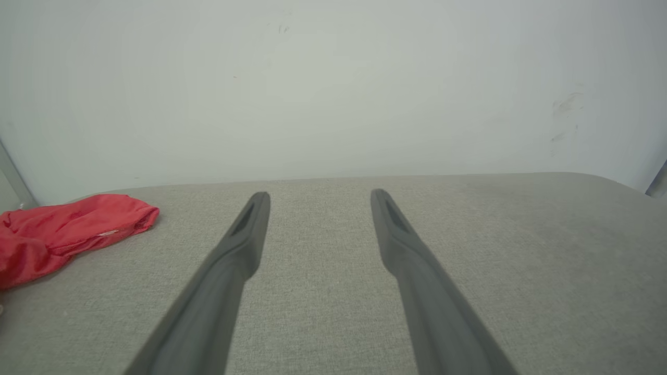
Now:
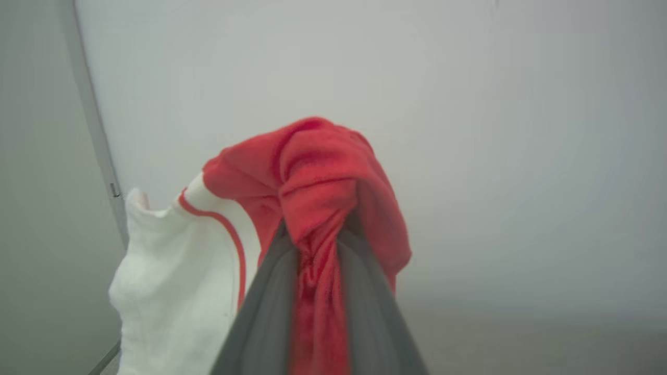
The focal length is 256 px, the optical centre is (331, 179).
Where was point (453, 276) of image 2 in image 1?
[344, 156]
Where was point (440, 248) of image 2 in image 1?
[327, 130]
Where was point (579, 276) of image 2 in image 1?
[445, 140]
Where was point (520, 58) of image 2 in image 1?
out of view
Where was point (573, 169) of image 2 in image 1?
[424, 38]
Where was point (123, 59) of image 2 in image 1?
out of view
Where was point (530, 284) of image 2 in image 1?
[407, 153]
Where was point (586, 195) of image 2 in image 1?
[438, 62]
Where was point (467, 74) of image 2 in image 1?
out of view
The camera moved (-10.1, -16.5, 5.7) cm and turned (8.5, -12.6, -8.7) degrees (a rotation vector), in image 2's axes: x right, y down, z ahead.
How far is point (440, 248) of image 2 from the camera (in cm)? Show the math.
In image 1: (327, 130)
Lens distortion: small
With the camera's turn undone = (327, 130) rotated by (-8.5, 12.6, 8.7) degrees = (388, 172)
Disparity in y = 172 - 248 = -76 px
Pixels from centre = 172 - 179 = -7 px
Depth = (focal length * move down - pixels from centre * move ahead) / disparity = (256 * (-16.5) - (-7) * 5.7) / (-76) = (-4224 - (-39.9)) / (-76) = -4184.1 / (-76) = 55.1 cm
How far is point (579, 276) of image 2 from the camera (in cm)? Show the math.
In image 1: (445, 140)
Lens distortion: too large to triangulate
Depth by eye ~ 52.0 cm
